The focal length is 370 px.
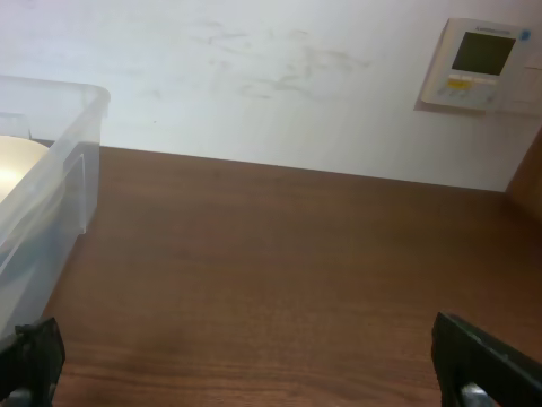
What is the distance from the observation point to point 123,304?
0.308m

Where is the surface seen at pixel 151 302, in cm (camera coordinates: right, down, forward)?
(-10.6, 8.8, 31.7)

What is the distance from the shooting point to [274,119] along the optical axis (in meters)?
0.594

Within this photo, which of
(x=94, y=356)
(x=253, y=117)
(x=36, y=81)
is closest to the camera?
(x=94, y=356)

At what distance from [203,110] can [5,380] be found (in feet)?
1.772

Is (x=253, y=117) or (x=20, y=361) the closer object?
(x=20, y=361)

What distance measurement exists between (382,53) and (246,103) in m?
0.215

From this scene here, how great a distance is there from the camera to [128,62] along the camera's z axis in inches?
20.66

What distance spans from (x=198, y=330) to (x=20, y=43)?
0.489 meters

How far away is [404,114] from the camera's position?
61.6 centimetres

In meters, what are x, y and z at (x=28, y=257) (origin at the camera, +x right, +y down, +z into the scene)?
(-0.165, 0.037, 0.235)

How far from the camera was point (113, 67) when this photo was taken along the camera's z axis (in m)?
0.525

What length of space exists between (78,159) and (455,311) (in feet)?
1.289

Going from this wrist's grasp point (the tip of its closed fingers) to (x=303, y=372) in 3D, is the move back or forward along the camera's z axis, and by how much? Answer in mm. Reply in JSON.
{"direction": "forward", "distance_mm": 194}

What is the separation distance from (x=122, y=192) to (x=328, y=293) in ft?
0.946

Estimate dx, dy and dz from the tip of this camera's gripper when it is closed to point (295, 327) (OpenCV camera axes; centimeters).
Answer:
(3.0, 7.5, 23.3)

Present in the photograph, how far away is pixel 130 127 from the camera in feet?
1.879

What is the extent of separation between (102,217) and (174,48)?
274 millimetres

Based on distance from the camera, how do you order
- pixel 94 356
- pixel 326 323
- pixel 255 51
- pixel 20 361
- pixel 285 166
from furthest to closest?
pixel 285 166, pixel 255 51, pixel 326 323, pixel 94 356, pixel 20 361

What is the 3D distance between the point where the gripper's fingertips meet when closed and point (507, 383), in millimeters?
57

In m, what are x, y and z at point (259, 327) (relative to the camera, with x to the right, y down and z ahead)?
(-0.011, 0.107, 0.318)

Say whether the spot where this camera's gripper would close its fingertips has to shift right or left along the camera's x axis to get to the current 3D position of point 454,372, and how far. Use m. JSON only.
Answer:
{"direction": "right", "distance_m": 0.052}

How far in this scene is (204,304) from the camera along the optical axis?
32.7 centimetres

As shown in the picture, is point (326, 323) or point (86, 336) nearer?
point (86, 336)

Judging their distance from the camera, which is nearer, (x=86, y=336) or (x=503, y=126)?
(x=86, y=336)

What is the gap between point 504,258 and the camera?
0.504 meters

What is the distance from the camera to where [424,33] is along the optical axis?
0.554 meters
